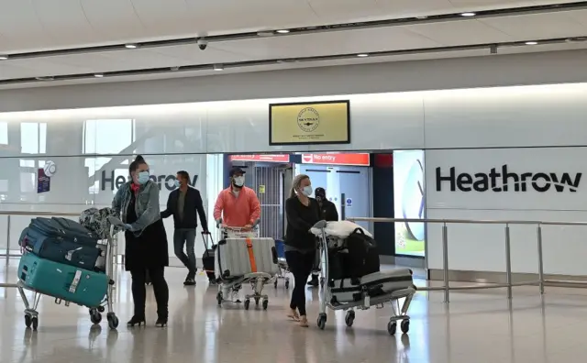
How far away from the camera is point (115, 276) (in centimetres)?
878

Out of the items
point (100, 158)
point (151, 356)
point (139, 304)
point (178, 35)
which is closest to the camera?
point (151, 356)

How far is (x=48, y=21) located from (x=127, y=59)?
6.80 ft

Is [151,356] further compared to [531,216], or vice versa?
[531,216]

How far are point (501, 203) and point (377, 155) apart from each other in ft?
14.3

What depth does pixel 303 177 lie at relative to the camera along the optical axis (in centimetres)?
632

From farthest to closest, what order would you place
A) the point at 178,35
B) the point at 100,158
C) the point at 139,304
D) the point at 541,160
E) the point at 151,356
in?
the point at 100,158
the point at 541,160
the point at 178,35
the point at 139,304
the point at 151,356

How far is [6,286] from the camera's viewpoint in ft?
26.0

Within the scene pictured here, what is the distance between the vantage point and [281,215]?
1333 centimetres

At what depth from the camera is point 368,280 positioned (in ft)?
19.5

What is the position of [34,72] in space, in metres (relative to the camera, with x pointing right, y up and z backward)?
(-4.76, 1.99, -11.61)

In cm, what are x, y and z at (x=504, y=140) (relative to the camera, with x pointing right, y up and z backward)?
(357, 69, -1068)

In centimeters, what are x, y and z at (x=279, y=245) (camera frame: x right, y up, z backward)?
(-31, -139, -1381)

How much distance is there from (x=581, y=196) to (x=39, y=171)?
10.8 metres

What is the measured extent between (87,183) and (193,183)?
251 centimetres

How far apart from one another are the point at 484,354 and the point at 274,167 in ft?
28.0

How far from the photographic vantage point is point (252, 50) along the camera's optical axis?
9891 millimetres

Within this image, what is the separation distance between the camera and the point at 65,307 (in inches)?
289

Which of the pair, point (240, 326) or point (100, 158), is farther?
point (100, 158)

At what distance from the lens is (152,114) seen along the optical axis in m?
13.0

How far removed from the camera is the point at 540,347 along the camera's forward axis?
5.29 m

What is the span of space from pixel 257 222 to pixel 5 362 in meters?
4.36

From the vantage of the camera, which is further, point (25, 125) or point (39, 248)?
point (25, 125)
